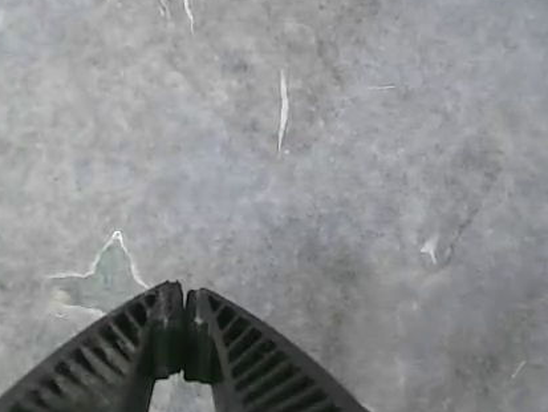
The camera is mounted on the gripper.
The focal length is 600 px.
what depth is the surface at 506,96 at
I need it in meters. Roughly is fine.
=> About 0.19 m.
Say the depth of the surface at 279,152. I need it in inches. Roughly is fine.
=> 7 in, roughly.
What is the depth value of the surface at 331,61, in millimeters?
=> Its depth is about 194 mm.
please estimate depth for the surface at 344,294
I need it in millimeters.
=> Somewhere near 169 mm.
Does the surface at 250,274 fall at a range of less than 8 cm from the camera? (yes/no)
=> no
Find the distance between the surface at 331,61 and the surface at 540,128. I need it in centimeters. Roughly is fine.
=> Around 6 cm, point to point.
